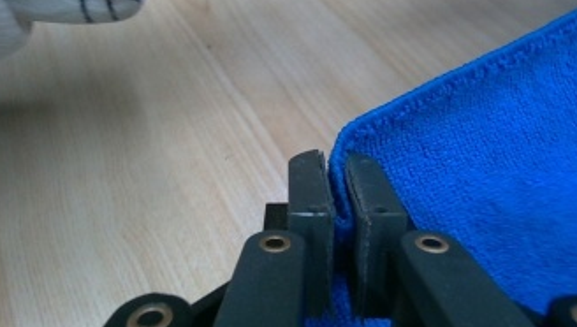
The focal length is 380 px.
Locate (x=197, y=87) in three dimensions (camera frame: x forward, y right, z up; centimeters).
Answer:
(17.8, -4.2, 3.6)

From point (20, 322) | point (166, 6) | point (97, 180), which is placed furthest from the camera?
point (166, 6)

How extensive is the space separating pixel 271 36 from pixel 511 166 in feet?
0.407

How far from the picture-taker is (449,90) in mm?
137

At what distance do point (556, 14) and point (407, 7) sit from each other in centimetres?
7.5

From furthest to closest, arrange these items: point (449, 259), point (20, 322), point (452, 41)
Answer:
point (452, 41) → point (20, 322) → point (449, 259)

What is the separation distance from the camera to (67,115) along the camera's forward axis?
174mm

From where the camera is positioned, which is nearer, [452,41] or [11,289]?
[11,289]

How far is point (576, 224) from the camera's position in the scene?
0.414 feet

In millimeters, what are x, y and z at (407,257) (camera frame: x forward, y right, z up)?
(66, 20, -16)

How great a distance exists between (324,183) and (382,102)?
91 millimetres

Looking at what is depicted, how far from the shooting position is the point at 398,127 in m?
0.132

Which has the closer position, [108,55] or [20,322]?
[20,322]

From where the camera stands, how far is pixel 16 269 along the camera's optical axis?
139mm

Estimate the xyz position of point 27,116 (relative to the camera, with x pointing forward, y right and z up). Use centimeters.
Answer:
(17.4, -11.8, 2.1)

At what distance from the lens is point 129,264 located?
0.138 meters

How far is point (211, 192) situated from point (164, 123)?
0.137ft

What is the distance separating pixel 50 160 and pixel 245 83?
0.089 meters

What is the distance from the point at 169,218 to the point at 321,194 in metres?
0.082

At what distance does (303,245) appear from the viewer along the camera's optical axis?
0.070 meters

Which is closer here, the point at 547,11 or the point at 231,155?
the point at 231,155

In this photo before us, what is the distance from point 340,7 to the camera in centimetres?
20.0

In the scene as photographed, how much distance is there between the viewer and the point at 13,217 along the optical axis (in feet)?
0.491
